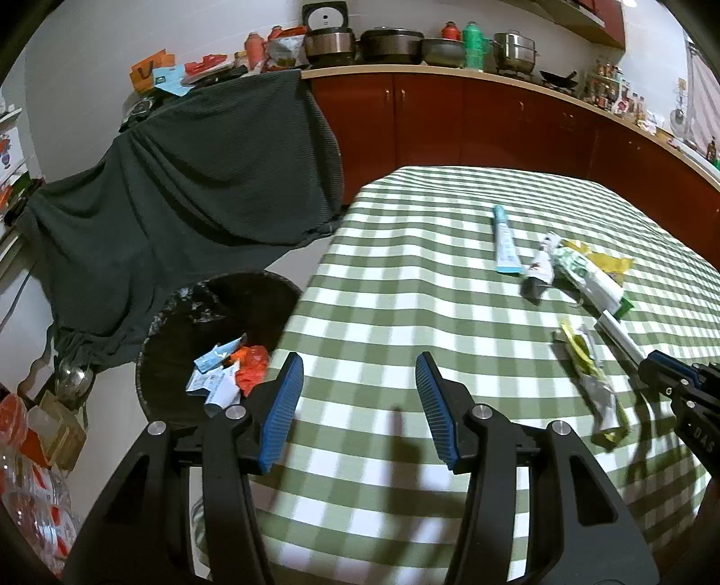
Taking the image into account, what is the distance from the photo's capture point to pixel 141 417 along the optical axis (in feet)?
2.229

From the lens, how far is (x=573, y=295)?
7.48 inches

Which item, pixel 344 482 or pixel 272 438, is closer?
pixel 272 438

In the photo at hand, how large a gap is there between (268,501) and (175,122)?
1430 millimetres

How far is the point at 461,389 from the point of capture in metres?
0.089

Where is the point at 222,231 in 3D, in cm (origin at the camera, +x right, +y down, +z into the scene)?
(-67.8, -29.4, 122.6)

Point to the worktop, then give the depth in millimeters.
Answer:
(405, 279), 208 millimeters

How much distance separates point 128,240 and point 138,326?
1.388 feet

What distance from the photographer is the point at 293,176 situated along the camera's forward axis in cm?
117.1

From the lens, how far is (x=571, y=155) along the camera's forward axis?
3.949 feet

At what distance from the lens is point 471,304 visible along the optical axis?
192 millimetres

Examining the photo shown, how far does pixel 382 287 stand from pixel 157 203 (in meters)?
1.390

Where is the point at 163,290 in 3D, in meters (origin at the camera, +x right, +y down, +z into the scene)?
(-0.951, -0.002, 1.095)

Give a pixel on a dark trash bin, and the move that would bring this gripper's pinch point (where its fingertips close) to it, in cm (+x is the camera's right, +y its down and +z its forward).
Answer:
[214,338], offset (-20.1, 3.1, 21.2)

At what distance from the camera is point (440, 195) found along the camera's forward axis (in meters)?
0.317

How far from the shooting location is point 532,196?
0.350 metres

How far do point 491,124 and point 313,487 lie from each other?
4.989 ft

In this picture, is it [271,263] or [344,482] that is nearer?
[344,482]

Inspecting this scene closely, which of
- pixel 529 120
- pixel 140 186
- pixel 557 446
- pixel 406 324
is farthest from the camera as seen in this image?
pixel 529 120
